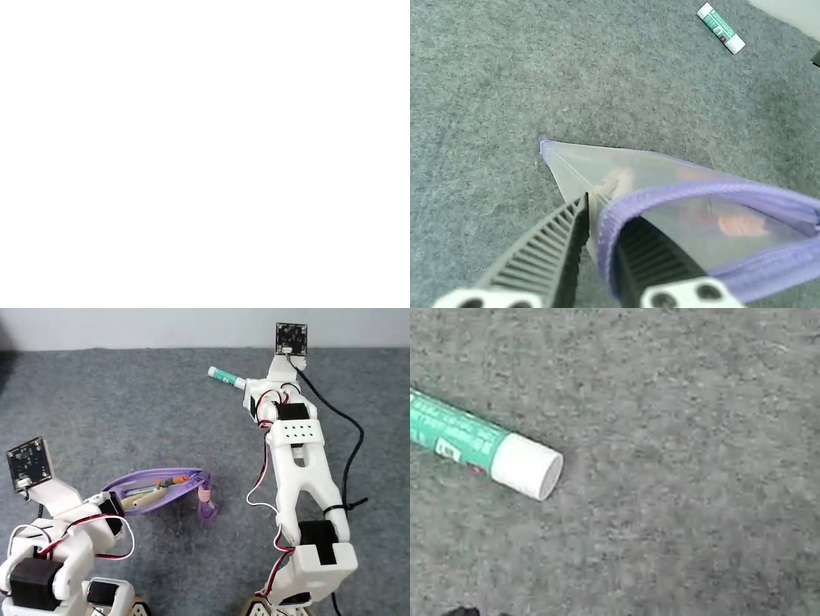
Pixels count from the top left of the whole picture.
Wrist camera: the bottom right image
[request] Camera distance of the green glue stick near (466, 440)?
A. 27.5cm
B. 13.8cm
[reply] A
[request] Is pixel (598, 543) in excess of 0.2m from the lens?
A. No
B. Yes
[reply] B
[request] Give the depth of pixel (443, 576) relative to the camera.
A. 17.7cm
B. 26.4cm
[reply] B
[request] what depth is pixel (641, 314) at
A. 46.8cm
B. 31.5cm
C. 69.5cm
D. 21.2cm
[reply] B
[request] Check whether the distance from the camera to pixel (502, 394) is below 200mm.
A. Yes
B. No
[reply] B
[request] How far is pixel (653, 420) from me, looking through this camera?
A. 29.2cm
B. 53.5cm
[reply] A
